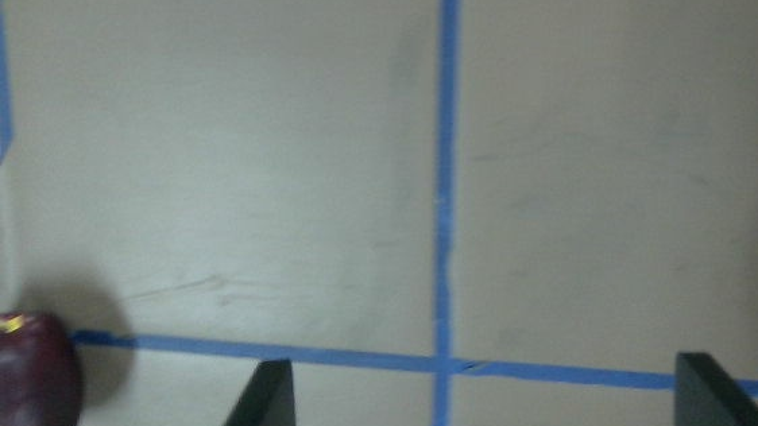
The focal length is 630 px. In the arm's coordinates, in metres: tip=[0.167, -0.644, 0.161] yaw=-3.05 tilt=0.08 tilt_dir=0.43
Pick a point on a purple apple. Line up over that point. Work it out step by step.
Purple apple: pixel (41, 370)
Going straight down, the gripper lands at: (482, 219)
Error right in the picture ≈ -0.237 m
Error up in the picture ≈ -0.081 m
Picture right, in the arm's axes = (cos(yaw), sin(yaw)) = (cos(-3.05), sin(-3.05)) = (-0.996, -0.091)
Picture up, in the arm's axes = (-sin(yaw), cos(yaw)) = (0.091, -0.996)
Move = error right · picture right + error up · picture up = -0.237 · (-0.996, -0.091) + (-0.081) · (0.091, -0.996) = (0.229, 0.102) m
New position = tip + move = (0.167, -0.644) + (0.229, 0.102) = (0.396, -0.542) m
Length of the move = √(0.229² + 0.102²) = 0.251 m
Lined up already (within 0.02 m)? 0.251 ≥ 0.02, so no
